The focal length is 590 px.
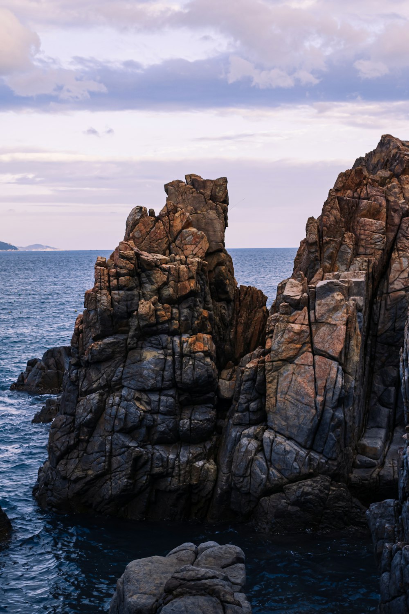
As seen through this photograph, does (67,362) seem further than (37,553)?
Yes

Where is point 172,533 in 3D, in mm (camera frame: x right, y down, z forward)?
(-1788, 12617, 32688)

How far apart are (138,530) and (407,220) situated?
2616 centimetres

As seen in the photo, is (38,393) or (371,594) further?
(38,393)

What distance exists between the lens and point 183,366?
35.4 meters

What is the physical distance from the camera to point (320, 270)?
3947 cm

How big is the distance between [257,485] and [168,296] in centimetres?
1230

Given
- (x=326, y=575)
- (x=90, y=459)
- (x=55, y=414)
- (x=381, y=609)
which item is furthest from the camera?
(x=55, y=414)

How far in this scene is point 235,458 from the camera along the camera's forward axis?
33.7m

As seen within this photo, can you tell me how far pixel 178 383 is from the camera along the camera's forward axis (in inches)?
1388

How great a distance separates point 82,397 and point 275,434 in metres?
12.1

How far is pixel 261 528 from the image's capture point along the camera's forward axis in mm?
32531

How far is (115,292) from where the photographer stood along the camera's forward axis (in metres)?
36.0

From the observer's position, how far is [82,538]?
32.5 m

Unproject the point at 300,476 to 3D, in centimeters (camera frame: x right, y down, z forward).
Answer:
(525, 931, 3228)

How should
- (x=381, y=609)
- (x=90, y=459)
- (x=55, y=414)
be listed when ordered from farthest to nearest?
(x=55, y=414) > (x=90, y=459) > (x=381, y=609)

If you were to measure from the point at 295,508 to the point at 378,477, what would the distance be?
5108 mm

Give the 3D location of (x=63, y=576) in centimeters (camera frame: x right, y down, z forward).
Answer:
(-704, 1345, 2934)

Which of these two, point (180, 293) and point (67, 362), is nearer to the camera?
point (180, 293)

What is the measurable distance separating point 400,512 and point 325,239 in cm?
1986

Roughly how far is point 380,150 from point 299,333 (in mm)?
26514

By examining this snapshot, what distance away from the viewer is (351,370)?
3309 cm

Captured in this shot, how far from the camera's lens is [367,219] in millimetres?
40000
